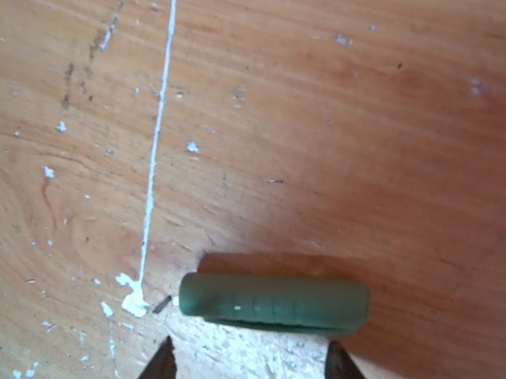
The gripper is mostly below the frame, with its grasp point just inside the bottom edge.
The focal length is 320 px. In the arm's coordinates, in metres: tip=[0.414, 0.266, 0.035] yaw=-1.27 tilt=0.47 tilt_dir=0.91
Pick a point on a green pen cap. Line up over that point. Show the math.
Green pen cap: pixel (275, 304)
Going straight down, the gripper lands at: (265, 334)
Offset right in the image ≈ 0.005 m
Offset up in the image ≈ 0.015 m
Image right, in the arm's axes = (cos(yaw), sin(yaw)) = (cos(-1.27), sin(-1.27)) = (0.296, -0.955)
Image up, in the arm's axes = (-sin(yaw), cos(yaw)) = (0.955, 0.296)
Move = offset right · image right + offset up · image up = 0.005 · (0.296, -0.955) + 0.015 · (0.955, 0.296) = (0.016, 0.000) m
Target = tip + move = (0.414, 0.266) + (0.016, 0.000) = (0.430, 0.266) m
Length of the move = √(0.016² + 0.000²) = 0.016 m
Lined up to begin with (within 0.02 m)? 0.016 < 0.02, so yes
